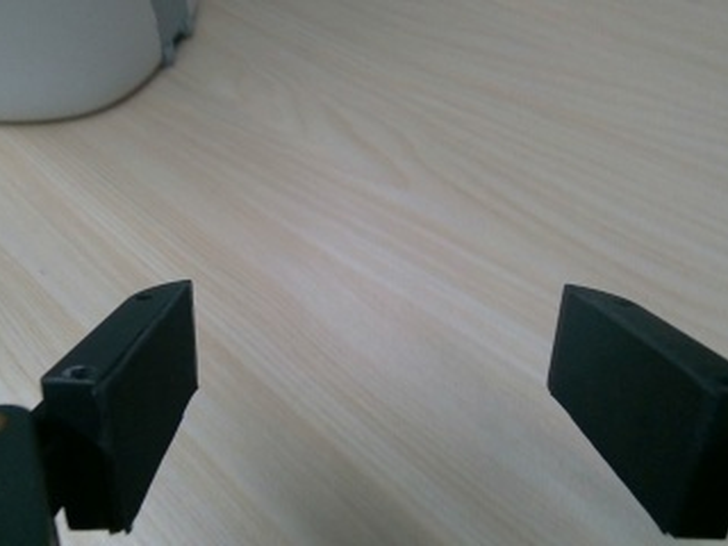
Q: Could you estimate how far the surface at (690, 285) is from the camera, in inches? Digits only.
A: 7.7
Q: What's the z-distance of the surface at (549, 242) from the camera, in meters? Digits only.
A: 0.204
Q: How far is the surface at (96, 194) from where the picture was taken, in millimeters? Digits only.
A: 203
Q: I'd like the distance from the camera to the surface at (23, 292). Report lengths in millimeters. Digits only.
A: 174
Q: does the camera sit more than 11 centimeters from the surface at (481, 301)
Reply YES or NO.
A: YES
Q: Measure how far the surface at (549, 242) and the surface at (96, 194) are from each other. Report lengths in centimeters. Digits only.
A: 19.0
